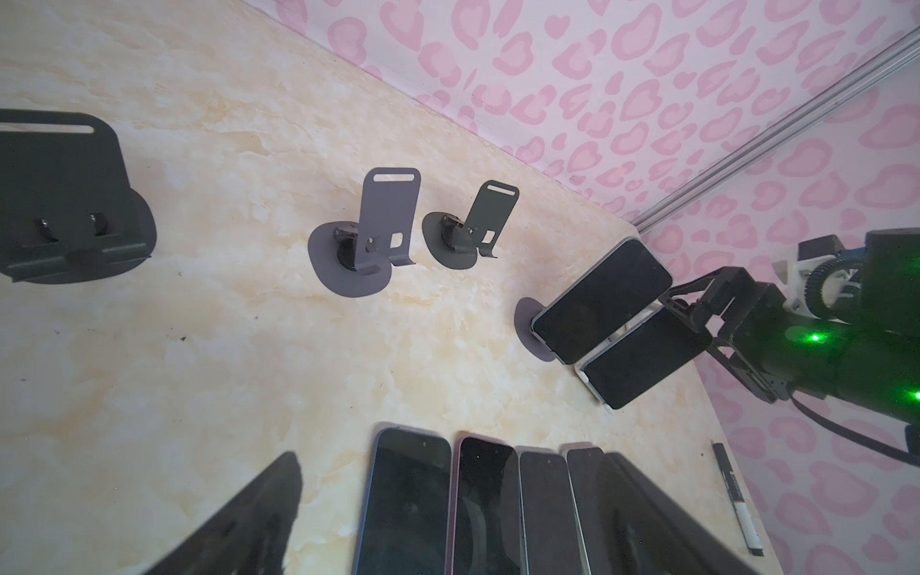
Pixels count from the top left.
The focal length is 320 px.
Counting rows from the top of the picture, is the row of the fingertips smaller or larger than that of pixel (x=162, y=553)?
smaller
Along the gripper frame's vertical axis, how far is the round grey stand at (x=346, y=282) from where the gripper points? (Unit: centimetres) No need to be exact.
5 cm down
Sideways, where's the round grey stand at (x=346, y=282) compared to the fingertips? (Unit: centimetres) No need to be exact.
10 cm left
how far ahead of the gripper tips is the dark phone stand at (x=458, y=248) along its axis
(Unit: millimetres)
approx. 301 mm
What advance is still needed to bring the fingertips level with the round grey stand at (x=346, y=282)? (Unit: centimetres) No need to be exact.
approx. 22 cm
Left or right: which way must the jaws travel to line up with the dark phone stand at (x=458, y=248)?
right
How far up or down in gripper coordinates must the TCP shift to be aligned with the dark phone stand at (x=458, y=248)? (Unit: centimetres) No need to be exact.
5 cm down
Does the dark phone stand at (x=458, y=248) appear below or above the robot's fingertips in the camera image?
above
